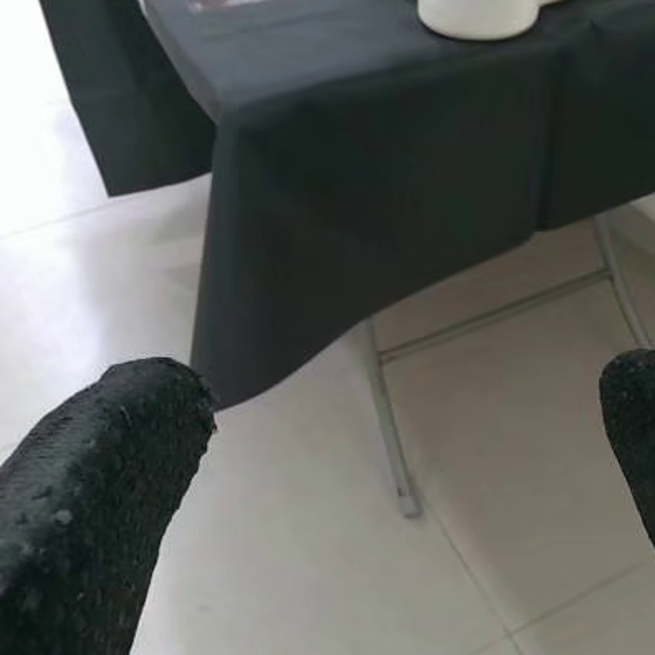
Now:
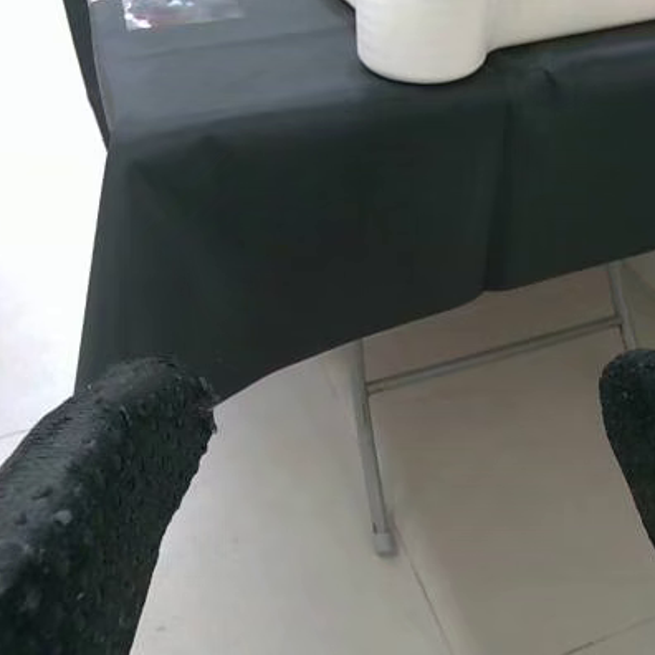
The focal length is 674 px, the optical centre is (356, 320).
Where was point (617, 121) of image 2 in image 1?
[653, 64]
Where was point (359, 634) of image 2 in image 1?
[397, 592]
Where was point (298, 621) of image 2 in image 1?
[336, 586]
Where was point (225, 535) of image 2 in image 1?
[255, 513]
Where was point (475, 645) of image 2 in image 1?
[507, 591]
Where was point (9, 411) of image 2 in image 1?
[22, 416]
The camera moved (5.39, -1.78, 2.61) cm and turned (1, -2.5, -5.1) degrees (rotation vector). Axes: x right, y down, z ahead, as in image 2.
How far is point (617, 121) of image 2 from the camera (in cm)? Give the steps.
Match in image 1: (653, 64)
Lens distortion: small
Corrected for the turn = (653, 64) rotated by (-1, 2.5, 5.1) degrees = (708, 101)
Shift in x = 708 - 617 = 91 px
Pixels from centre = 708 - 356 = 352 px
Depth = (focal length * move right - pixels from centre * move ahead) / shift = (674 * 5.39 - 352 * 2.61) / 91 = (3632.86 - 918.72) / 91 = 2714.14 / 91 = 29.8 cm
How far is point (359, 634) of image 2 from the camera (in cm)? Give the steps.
Match in image 1: (397, 592)
Lens distortion: small
Corrected for the turn = (397, 592) rotated by (-1, 2.5, 5.1) degrees = (402, 610)
Shift in x = 402 - 359 = 43 px
Pixels from centre = 402 - 356 = 46 px
Depth = (focal length * move right - pixels from centre * move ahead) / shift = (674 * 5.39 - 46 * 2.61) / 43 = (3632.86 - 120.06) / 43 = 3512.8 / 43 = 81.7 cm
